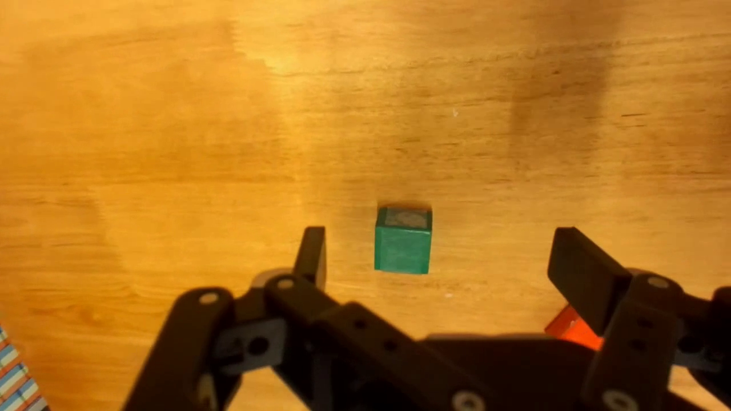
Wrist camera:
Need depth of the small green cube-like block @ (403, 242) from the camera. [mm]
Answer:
In this image, the depth of the small green cube-like block @ (403, 242) is roughly 248 mm.
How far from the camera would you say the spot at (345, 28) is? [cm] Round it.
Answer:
Measured from the camera, the spot at (345, 28) is 22 cm away.
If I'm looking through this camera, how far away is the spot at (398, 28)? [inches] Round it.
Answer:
The camera sees the spot at (398, 28) at a depth of 9 in.
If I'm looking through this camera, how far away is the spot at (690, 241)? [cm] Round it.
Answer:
In this image, the depth of the spot at (690, 241) is roughly 25 cm.
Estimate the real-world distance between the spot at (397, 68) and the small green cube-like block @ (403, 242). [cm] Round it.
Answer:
The straight-line distance between the spot at (397, 68) and the small green cube-like block @ (403, 242) is 10 cm.
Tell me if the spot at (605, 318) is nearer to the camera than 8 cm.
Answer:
no
